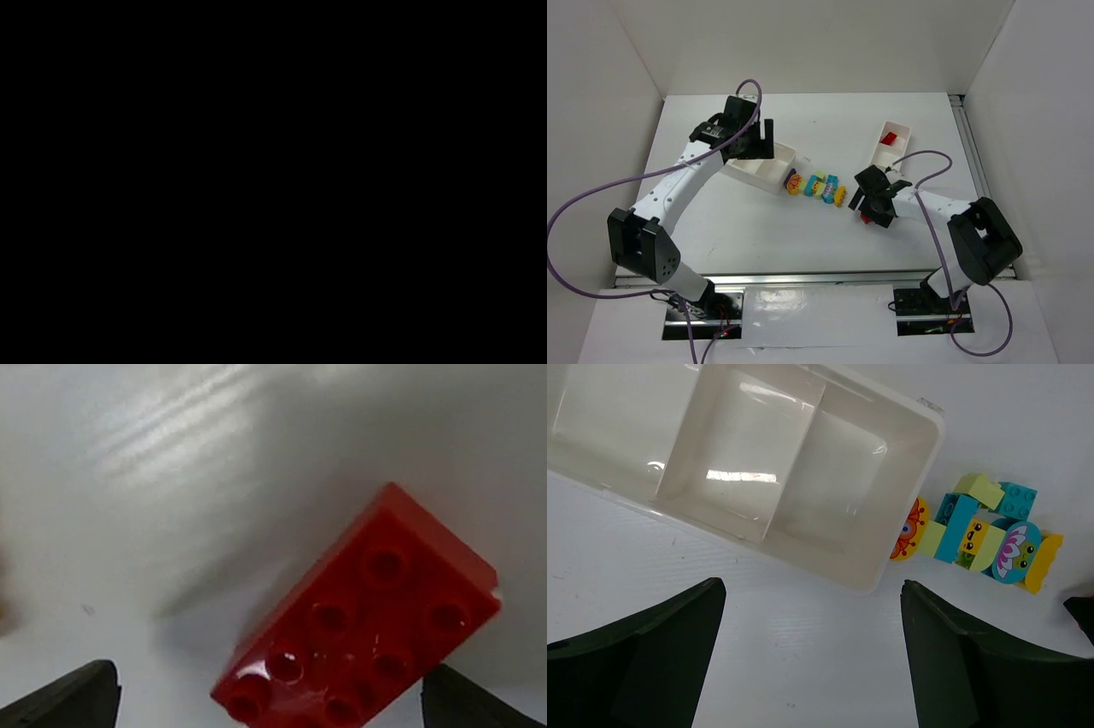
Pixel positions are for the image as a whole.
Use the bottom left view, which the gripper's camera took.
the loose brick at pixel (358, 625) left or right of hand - Right.
